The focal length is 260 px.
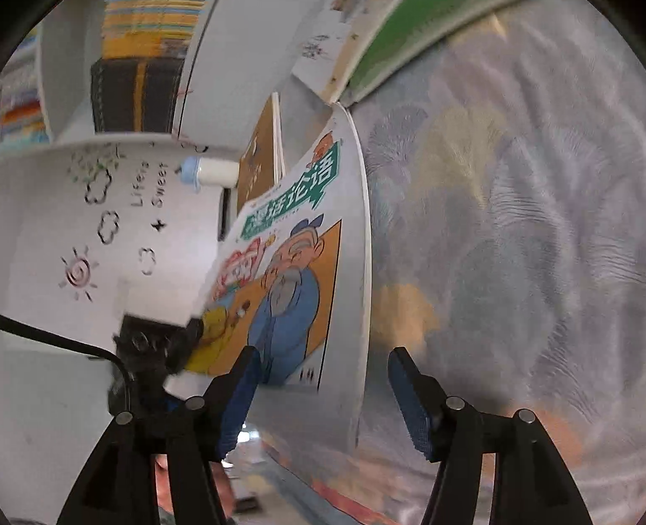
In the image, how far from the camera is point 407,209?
0.123m

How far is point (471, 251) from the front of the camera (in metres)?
0.093

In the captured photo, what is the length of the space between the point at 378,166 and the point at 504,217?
3.17 inches

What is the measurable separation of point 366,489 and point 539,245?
0.583ft

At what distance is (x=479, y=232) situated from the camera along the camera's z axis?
3.55 inches

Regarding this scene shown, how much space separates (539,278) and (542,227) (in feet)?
0.060

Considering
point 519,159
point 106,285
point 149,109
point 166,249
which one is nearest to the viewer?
point 519,159

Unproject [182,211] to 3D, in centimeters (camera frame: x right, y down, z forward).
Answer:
(-95.9, -36.9, 157.6)

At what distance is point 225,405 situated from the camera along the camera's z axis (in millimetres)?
71

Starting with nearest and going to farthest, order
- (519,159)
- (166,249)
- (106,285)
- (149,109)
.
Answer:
(519,159) < (149,109) < (106,285) < (166,249)

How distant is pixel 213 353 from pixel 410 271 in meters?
0.125

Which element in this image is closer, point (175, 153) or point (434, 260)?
point (434, 260)

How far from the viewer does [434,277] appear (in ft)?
0.353

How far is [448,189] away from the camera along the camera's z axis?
103 mm

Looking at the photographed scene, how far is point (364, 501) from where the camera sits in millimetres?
124

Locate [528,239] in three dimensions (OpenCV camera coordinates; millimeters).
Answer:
(73, -10, 72)

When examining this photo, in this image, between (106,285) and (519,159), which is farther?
(106,285)

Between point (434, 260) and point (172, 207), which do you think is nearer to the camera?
point (434, 260)

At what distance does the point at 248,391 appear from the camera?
0.093 m

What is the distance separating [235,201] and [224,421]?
22.60 inches

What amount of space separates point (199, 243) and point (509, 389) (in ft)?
5.749

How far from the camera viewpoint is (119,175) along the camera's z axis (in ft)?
4.537

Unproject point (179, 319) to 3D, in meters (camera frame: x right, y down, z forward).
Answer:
(-0.877, 0.332, 1.389)
